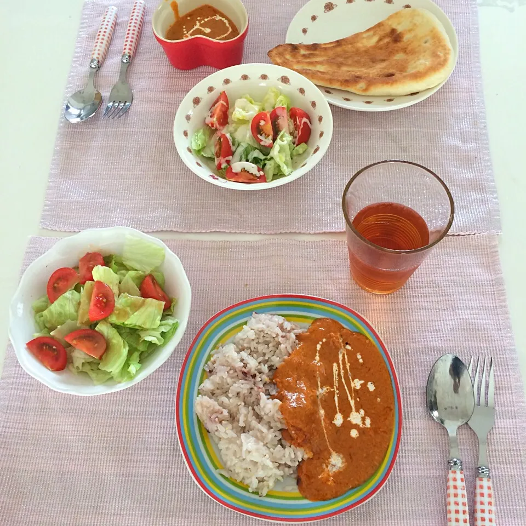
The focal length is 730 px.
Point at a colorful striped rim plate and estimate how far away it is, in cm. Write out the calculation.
Position in the image: (208, 452)
Endpoints: (259, 297), (277, 521)
Size in the image = sqrt((277 - 259)^2 + (521 - 297)^2) = 225 px
Actual size ≈ 20.5 cm
Depth = focal length * actual size / size in the image = 730 * 20.5 / 225 = 66.5 cm
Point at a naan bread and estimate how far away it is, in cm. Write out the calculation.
Position in the image: (377, 57)
Endpoints: (273, 62), (451, 49)
Size in the image = sqrt((451 - 273)^2 + (62 - 49)^2) = 178 px
Actual size ≈ 20.1 cm
Depth = focal length * actual size / size in the image = 730 * 20.1 / 178 = 82.4 cm
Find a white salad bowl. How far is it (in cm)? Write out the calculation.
Position in the image: (72, 258)
Endpoints: (12, 345), (180, 261)
Size in the image = sqrt((180 - 12)^2 + (345 - 261)^2) = 188 px
Actual size ≈ 17.7 cm
Depth = focal length * actual size / size in the image = 730 * 17.7 / 188 = 68.7 cm
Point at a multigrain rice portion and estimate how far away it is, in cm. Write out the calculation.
Position in the image: (249, 404)
Endpoints: (251, 491), (252, 315)
Size in the image = sqrt((252 - 251)^2 + (491 - 315)^2) = 176 px
Actual size ≈ 16.1 cm
Depth = focal length * actual size / size in the image = 730 * 16.1 / 176 = 66.8 cm
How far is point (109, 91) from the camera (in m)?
0.872
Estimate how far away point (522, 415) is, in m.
0.690
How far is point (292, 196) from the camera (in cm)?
80.3
